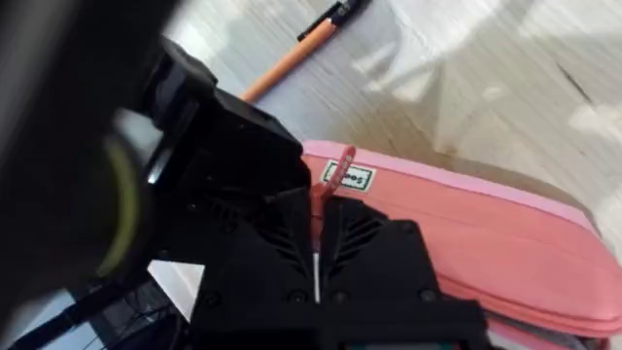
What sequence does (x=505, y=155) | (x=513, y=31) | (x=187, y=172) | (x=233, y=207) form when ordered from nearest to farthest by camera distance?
(x=187, y=172)
(x=233, y=207)
(x=513, y=31)
(x=505, y=155)

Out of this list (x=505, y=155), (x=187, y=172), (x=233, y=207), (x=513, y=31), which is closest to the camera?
(x=187, y=172)

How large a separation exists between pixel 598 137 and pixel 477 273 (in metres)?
0.122

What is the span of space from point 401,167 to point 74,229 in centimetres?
19.3

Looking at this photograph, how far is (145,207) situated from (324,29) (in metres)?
0.178

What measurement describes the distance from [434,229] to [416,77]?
0.111 m

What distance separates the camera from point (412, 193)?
23.4cm

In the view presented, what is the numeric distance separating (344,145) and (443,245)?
0.103 metres

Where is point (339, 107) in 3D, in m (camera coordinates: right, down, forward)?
(0.020, -0.050, 0.286)

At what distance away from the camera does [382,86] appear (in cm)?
26.8

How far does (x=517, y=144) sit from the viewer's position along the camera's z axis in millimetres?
243

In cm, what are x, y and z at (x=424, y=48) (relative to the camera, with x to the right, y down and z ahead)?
(7.6, -8.6, 25.0)

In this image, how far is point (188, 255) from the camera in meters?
0.203

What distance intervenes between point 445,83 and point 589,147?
98mm

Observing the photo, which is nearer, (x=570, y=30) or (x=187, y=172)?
(x=187, y=172)

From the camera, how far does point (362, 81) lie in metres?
0.273

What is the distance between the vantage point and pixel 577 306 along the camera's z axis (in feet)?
0.592

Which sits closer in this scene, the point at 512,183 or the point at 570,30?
the point at 570,30

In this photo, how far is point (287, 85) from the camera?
0.980 ft

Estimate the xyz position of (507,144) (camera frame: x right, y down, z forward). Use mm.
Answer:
(133, -18, 245)

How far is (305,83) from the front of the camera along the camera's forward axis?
0.292m

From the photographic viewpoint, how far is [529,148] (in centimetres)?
24.0

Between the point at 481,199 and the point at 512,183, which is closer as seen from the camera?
the point at 481,199
